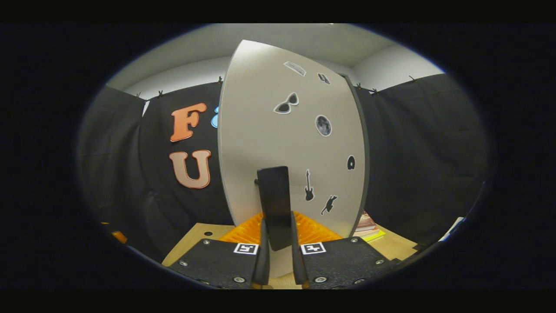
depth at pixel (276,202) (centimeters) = 12.5
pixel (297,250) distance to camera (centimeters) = 6.7
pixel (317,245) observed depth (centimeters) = 6.6
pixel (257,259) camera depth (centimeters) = 5.7
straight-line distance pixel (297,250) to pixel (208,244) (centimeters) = 6.1
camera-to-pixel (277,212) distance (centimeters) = 12.6
